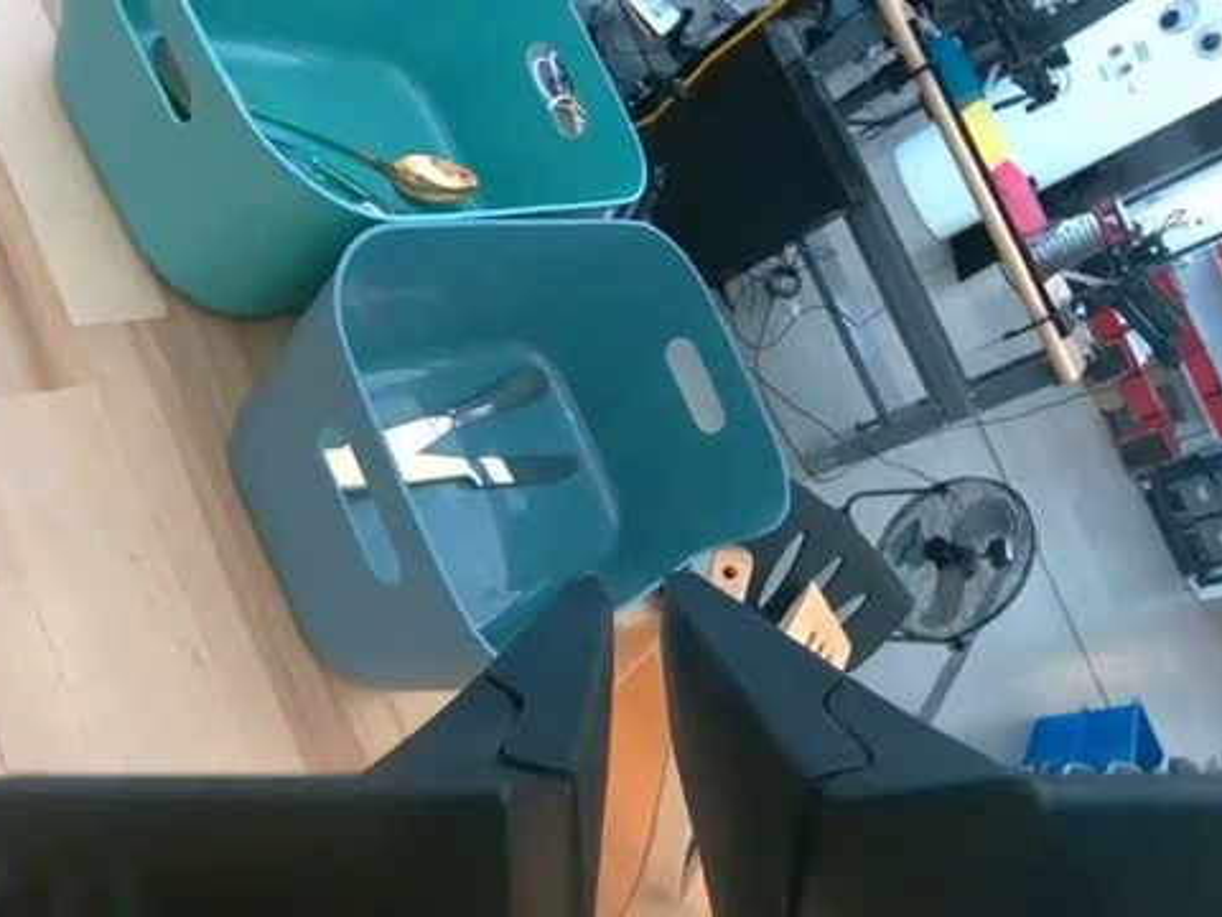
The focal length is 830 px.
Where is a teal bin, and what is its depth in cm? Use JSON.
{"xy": [472, 85], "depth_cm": 52.8}
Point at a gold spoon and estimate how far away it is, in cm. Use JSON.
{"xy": [428, 177], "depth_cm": 49.7}
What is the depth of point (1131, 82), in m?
3.47
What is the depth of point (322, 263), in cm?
34.1
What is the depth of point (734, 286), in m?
2.95
